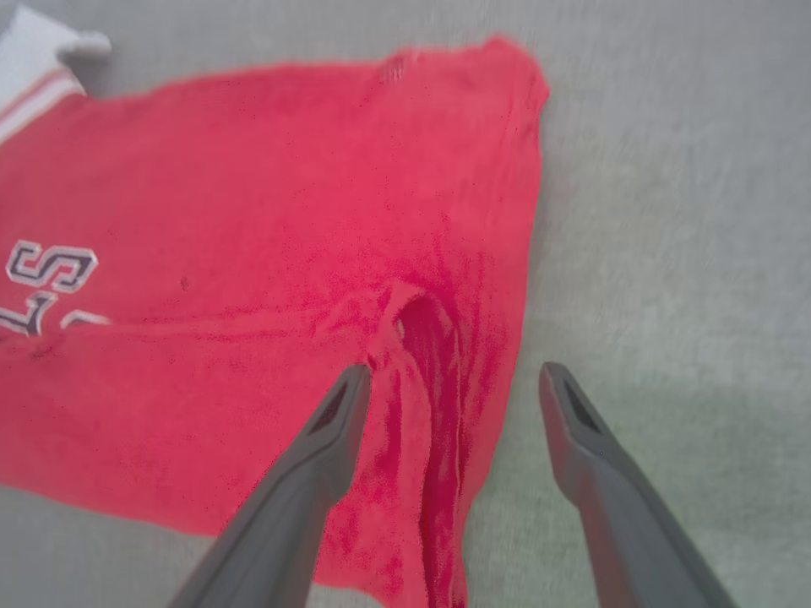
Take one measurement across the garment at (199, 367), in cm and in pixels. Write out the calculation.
True span ≈ 23.1 cm
Opposite edges: (180, 529), (235, 72)
Span in pixels = √((235 - 180)² + (529 - 72)²) = 460 px
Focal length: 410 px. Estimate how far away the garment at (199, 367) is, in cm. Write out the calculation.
Distance from the camera = focal length × true span / span in pixels = 410 × 23.1 / 460 = 20.6 cm
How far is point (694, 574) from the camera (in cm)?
5.5
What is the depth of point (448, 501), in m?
0.150
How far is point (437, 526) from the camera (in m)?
0.150
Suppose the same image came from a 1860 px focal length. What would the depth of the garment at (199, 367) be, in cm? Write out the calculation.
Distance from the camera = focal length × true span / span in pixels = 1860 × 23.1 / 460 = 93.4 cm
